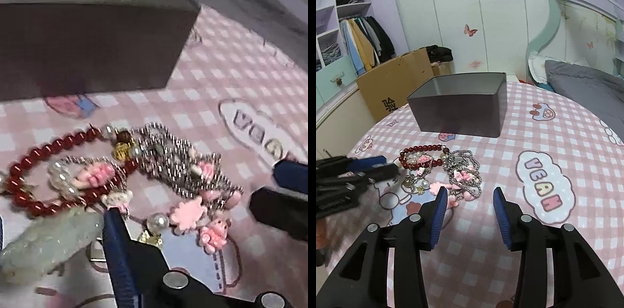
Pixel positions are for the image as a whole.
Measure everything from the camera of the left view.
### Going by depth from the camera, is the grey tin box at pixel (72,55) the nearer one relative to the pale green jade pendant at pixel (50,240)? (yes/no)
no

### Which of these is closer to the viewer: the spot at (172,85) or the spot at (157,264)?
the spot at (157,264)

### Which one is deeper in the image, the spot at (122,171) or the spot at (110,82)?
the spot at (110,82)

